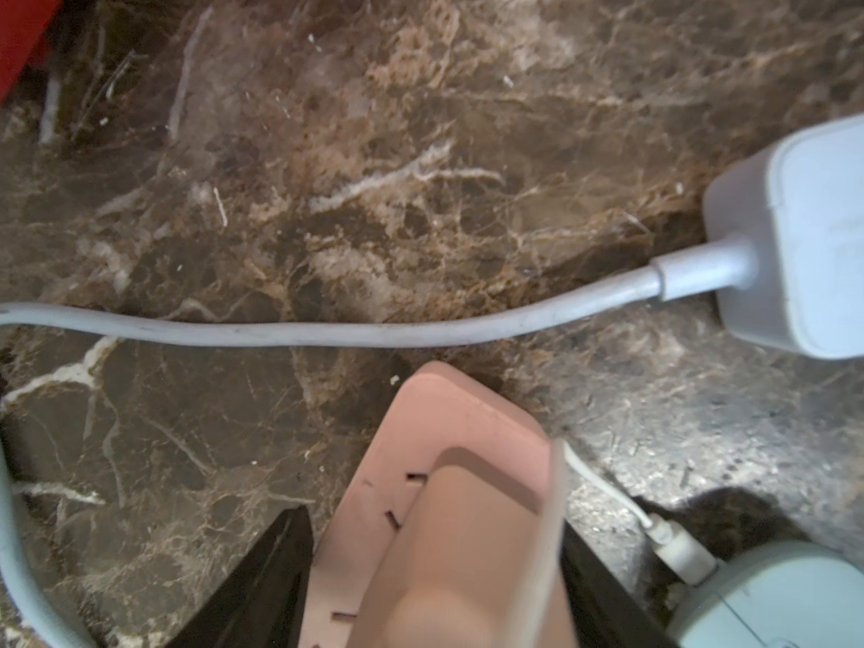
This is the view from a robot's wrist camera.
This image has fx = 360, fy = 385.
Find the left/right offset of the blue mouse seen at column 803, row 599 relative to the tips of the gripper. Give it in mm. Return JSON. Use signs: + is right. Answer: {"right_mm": 88}
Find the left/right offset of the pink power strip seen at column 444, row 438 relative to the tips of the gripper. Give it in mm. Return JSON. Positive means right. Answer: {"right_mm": 6}
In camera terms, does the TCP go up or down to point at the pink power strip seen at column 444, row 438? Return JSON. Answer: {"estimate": "up"}
